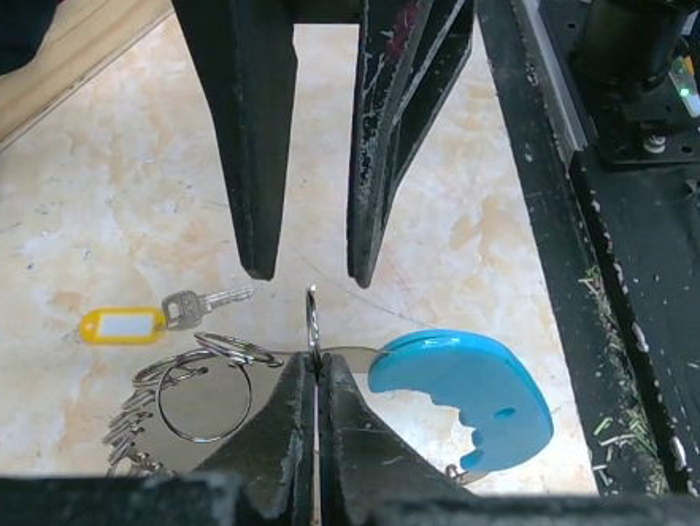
The estimated depth of the spot at (34, 3) from the camera is 40.8 centimeters.
Measured from the camera, the closer of the spot at (329, 61) and the spot at (197, 30) is the spot at (197, 30).
The spot at (692, 463) sits 29.7 centimeters from the camera.
The depth of the spot at (334, 19) is 18.0 centimeters.
Of the pair the spot at (530, 75) and the spot at (545, 350), the one farther out is the spot at (530, 75).
The direct distance between the spot at (692, 463) and the spot at (34, 3) works out to 47.3 centimeters.
From the spot at (334, 19) to the spot at (530, 75) it is 35.9 centimeters.
